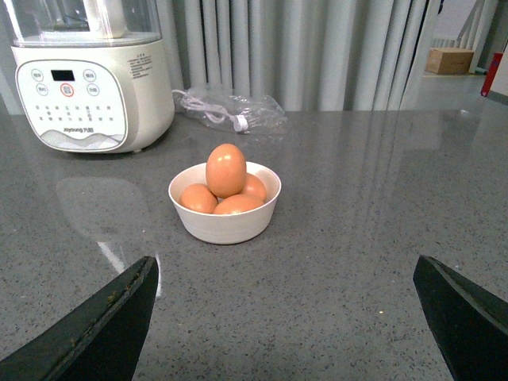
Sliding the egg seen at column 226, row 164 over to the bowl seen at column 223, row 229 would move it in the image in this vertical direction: down.
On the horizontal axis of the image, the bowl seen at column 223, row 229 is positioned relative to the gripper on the left.
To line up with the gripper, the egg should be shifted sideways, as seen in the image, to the right.
